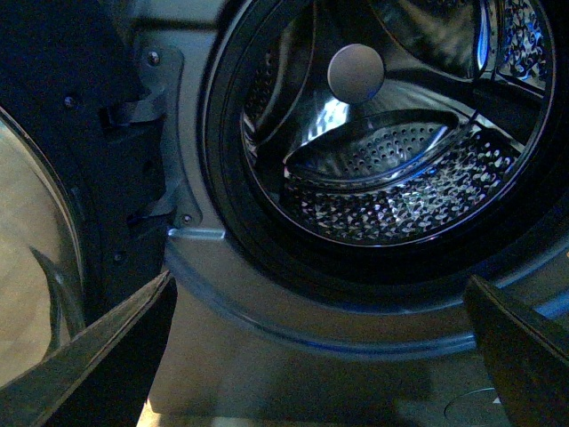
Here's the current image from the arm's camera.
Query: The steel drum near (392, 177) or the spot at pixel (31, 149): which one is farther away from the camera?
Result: the steel drum near (392, 177)
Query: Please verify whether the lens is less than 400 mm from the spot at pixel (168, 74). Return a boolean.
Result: true
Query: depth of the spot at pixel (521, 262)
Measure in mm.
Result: approximately 375 mm
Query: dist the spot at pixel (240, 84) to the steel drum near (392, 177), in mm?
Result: approximately 563 mm
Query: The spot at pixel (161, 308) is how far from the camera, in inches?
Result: approximately 3.4 in
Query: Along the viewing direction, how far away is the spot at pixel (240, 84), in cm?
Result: approximately 27.8 cm
